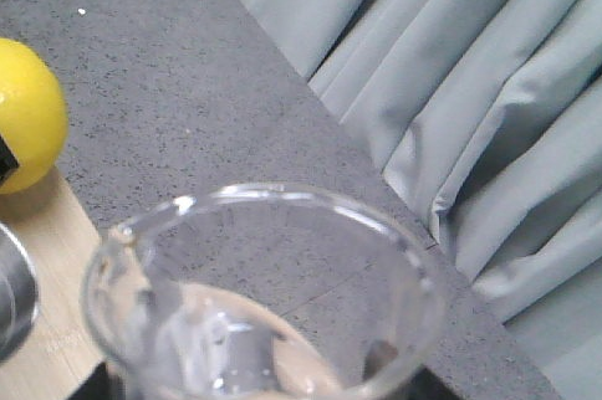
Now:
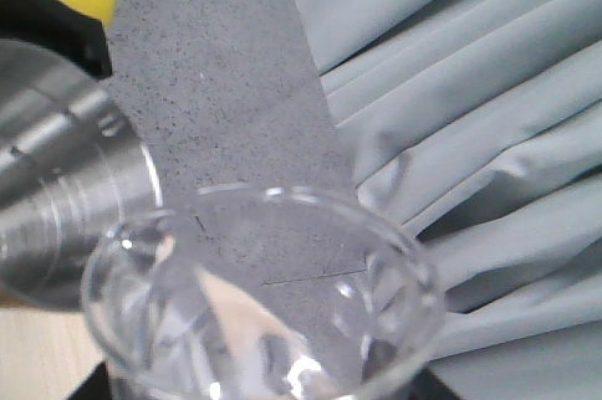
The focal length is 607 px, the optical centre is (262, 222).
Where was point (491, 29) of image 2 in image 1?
out of view
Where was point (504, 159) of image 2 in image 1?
[508, 91]
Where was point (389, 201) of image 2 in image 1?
[418, 173]
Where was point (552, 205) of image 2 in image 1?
[576, 116]
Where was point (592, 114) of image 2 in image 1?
[578, 14]
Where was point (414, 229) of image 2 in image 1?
[450, 191]
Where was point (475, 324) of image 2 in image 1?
[547, 262]
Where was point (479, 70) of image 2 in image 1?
[452, 15]
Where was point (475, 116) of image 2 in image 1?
[466, 60]
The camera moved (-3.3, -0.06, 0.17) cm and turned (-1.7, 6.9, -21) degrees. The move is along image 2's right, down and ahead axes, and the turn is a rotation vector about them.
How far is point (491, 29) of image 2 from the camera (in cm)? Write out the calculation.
Same point in image 1: out of view, so can't triangulate
Depth by eye: about 49.8 cm
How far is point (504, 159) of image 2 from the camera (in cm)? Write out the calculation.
Same point in image 1: (508, 91)
Lens distortion: small
With the camera's turn undone = (508, 91) rotated by (1.7, -6.9, 21) degrees = (461, 159)
Shift in x = 461 - 504 = -43 px
Pixels from centre = 461 - 262 = 199 px
Depth = (focal length * move right - pixels from centre * move ahead) / shift = (607 * (-3.3) - 199 * 0.17) / (-43) = (-2003.1 - 33.83) / (-43) = -2036.93 / (-43) = 47.4 cm
